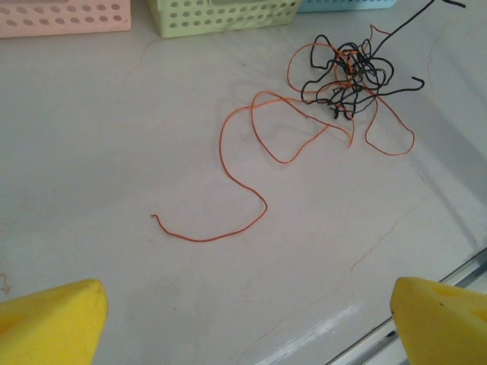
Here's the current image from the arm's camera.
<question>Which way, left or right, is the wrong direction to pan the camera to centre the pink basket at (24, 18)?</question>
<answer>right</answer>
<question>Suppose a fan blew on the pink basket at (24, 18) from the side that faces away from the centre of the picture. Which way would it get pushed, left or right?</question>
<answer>right</answer>
